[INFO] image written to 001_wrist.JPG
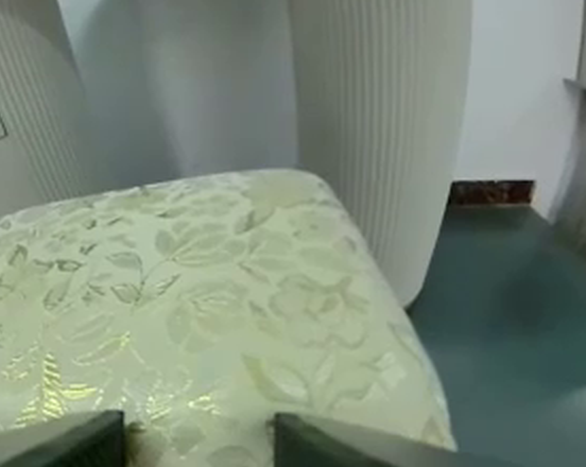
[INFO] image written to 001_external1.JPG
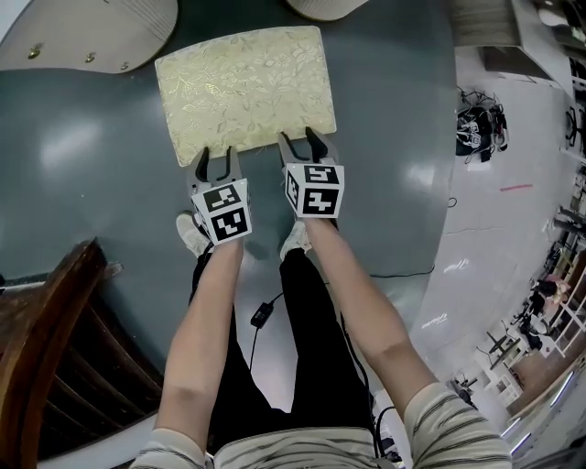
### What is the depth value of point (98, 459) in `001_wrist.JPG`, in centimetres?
About 6.5 centimeters

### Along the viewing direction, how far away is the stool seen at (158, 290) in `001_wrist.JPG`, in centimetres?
About 12.0 centimeters

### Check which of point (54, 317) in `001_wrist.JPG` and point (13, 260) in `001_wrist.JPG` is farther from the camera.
Point (13, 260) in `001_wrist.JPG`

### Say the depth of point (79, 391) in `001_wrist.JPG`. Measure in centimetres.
About 8.8 centimeters

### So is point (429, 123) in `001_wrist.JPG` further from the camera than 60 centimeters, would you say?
No

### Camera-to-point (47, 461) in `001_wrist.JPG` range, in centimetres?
About 4.6 centimeters

